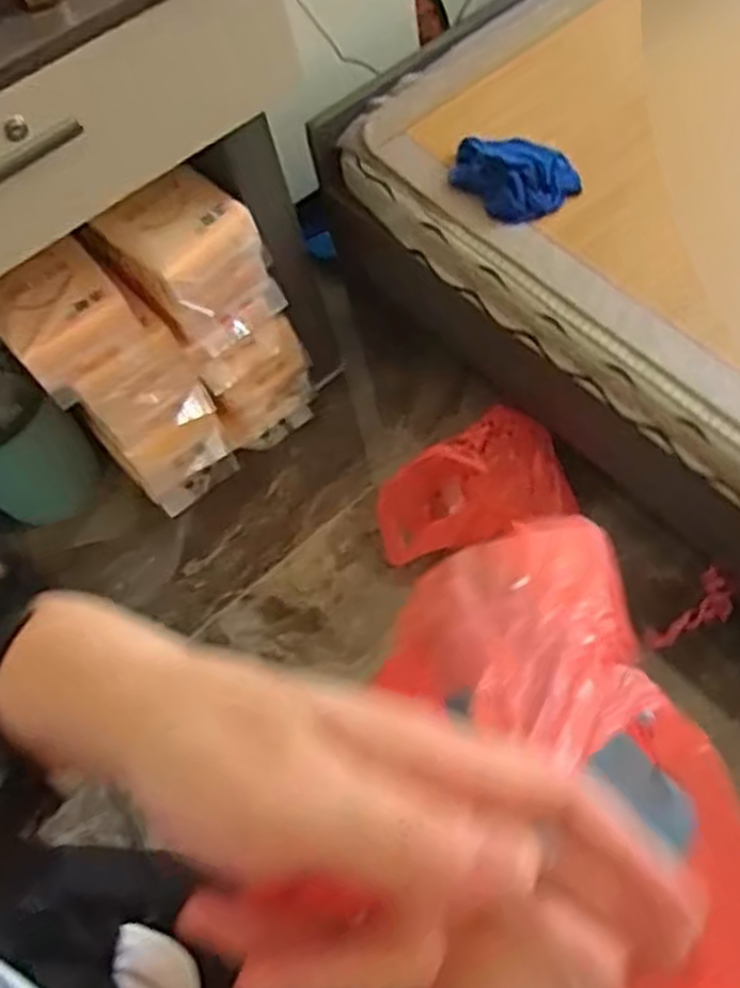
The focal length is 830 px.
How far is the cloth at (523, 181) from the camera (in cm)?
122.9
